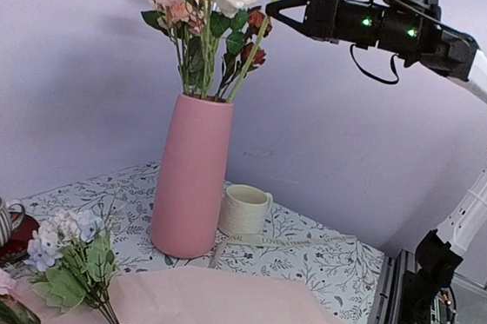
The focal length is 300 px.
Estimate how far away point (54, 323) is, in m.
0.300
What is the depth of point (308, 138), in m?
0.780
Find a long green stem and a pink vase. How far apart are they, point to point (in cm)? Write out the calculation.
Long green stem: pixel (239, 82), depth ≈ 42.8 cm
Pink vase: pixel (190, 181), depth ≈ 43.9 cm
Gap across the image ≈ 16.7 cm
Depth gap = 43.9 - 42.8 = 1.1 cm
Distance = √(gap across the image² + depth gap²) = √(16.7² + 1.1²) = 16.7 cm
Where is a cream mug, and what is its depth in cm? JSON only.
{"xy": [247, 205], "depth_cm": 56.9}
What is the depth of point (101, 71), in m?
0.567
